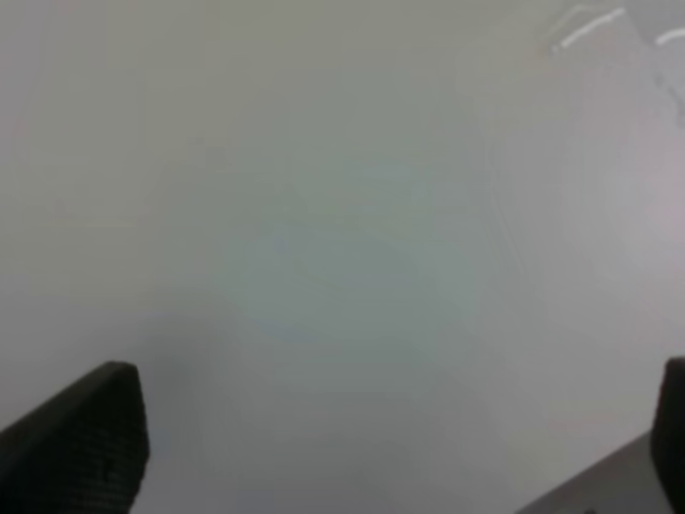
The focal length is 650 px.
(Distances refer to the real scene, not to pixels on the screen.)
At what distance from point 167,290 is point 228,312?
0.74 inches

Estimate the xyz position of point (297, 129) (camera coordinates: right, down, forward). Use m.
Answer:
(-0.014, -0.038, 0.199)

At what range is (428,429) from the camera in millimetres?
188

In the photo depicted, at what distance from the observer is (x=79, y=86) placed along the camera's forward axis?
19.8 centimetres

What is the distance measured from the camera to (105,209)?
7.60 inches

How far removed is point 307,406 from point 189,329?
4.1 centimetres

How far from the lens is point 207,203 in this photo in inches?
7.66

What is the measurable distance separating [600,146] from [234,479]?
14.7cm

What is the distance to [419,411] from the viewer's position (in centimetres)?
18.9

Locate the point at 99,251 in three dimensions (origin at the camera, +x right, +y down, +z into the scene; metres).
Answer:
(-0.071, -0.001, 0.191)

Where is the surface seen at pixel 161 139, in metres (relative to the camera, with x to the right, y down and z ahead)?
(-0.054, -0.034, 0.197)

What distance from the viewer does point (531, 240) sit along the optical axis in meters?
0.197

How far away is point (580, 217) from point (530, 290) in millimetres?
28

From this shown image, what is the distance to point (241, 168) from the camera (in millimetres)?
196

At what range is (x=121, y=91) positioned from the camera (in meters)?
0.198

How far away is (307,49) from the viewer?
0.665 feet

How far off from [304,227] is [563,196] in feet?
0.261

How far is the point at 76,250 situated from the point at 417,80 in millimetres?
114
